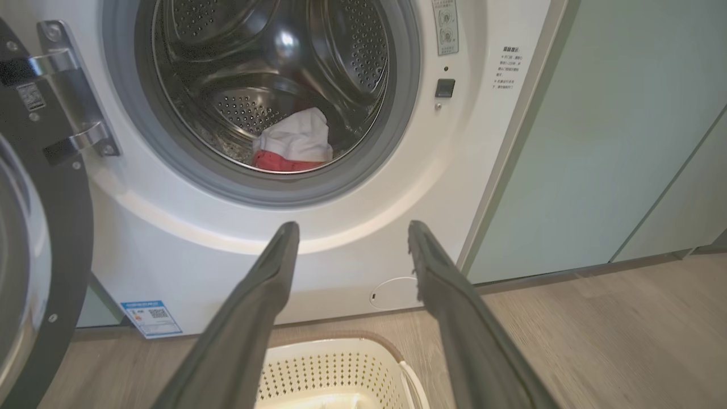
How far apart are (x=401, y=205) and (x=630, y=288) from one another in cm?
76.0

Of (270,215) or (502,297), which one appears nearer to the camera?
(270,215)

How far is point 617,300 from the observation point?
679mm

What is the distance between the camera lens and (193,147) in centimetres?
35.0

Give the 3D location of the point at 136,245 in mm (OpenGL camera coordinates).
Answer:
(-317, -70, -386)

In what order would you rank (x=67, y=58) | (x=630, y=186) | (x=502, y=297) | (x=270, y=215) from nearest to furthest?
(x=67, y=58), (x=270, y=215), (x=630, y=186), (x=502, y=297)

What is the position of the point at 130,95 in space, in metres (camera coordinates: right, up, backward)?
(-0.241, 0.106, -0.284)

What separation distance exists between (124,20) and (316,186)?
0.873ft

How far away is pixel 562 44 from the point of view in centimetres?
32.4

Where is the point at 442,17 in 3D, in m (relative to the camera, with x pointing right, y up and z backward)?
(0.088, 0.191, -0.293)

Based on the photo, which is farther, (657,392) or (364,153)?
(657,392)

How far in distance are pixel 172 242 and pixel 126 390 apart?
0.336m

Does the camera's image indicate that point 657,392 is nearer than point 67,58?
No

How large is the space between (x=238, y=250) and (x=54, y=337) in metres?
0.212

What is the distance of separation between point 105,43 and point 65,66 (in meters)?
0.044

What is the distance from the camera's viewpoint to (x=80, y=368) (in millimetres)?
505

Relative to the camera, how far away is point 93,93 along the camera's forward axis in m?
0.273

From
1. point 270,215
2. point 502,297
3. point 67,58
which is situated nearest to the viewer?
point 67,58

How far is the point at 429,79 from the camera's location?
1.088 ft

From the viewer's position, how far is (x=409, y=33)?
0.976 ft

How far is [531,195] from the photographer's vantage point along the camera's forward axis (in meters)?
0.466

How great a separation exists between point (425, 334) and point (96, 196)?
605 millimetres

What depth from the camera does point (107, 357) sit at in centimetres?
52.5
